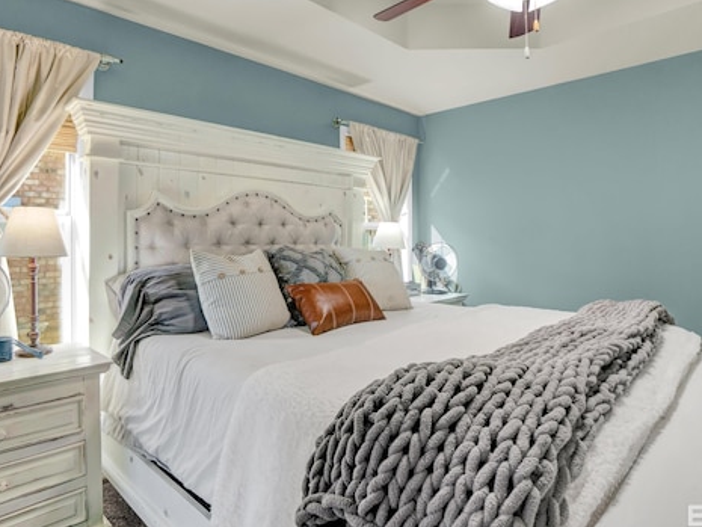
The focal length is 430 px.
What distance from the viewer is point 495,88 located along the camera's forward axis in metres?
3.56

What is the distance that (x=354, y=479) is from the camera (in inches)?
31.9

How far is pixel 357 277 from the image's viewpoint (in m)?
2.47

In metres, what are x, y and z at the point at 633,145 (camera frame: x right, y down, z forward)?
(1.95, -0.83, 3.24)

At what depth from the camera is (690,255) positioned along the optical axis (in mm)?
3101

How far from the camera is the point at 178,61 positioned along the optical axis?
237cm

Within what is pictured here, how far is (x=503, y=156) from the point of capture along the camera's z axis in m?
3.78

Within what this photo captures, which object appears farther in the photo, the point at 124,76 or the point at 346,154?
the point at 346,154

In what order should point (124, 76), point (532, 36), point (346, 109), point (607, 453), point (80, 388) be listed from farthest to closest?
point (346, 109) > point (532, 36) > point (124, 76) > point (80, 388) > point (607, 453)

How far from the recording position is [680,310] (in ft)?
10.3

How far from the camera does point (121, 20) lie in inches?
83.7

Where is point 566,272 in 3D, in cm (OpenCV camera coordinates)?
(163, 6, 353)

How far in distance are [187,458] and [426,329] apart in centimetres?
106

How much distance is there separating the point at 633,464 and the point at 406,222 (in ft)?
11.2

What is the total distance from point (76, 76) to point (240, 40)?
0.99 meters

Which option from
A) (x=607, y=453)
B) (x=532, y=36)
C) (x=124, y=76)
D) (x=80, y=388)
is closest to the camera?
(x=607, y=453)

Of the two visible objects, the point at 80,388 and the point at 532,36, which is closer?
the point at 80,388

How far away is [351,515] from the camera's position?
2.54 ft

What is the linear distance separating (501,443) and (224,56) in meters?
2.63

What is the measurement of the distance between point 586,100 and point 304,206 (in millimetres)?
2261

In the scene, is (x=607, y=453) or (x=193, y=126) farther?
(x=193, y=126)

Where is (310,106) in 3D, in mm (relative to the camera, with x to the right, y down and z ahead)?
(-318, -1168, 3151)

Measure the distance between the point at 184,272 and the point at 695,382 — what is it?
1.90 meters
